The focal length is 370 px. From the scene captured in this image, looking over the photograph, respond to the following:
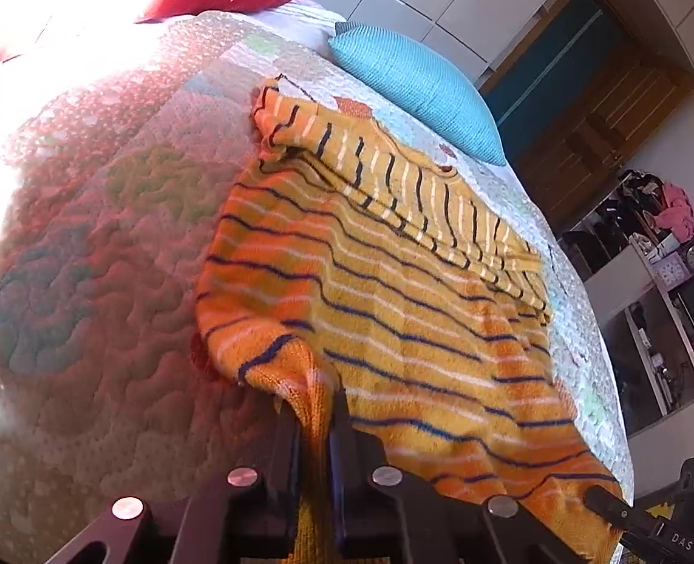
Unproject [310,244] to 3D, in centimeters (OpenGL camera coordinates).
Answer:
(-2.6, 2.7, -26.6)

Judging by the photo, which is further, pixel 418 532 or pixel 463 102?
pixel 463 102

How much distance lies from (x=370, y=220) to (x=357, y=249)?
0.05m

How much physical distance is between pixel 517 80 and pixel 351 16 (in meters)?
1.72

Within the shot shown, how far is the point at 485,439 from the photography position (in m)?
0.25

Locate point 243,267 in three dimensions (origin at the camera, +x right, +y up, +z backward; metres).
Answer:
(-0.064, 0.009, -0.226)

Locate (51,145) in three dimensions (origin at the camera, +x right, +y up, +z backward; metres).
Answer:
(-0.207, 0.103, -0.192)

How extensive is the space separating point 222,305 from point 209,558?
15.6 centimetres

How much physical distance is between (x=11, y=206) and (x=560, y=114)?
3698mm

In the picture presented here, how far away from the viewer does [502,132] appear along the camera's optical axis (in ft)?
10.02

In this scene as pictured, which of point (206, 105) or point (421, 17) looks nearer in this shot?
point (206, 105)

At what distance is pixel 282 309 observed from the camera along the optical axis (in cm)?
21.6

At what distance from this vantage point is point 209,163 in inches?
11.08

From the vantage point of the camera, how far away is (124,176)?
0.22 m

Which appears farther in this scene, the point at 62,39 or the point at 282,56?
the point at 282,56

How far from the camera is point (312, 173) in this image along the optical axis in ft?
1.06

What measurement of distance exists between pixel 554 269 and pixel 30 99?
2.588ft

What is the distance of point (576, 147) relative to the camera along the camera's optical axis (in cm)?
250.6

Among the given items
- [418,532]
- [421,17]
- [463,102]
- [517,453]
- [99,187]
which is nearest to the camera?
[418,532]

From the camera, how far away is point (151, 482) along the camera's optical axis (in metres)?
0.13

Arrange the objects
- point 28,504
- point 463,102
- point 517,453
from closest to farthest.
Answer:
1. point 28,504
2. point 517,453
3. point 463,102

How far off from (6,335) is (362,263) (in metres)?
0.25

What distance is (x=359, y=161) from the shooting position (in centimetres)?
36.2
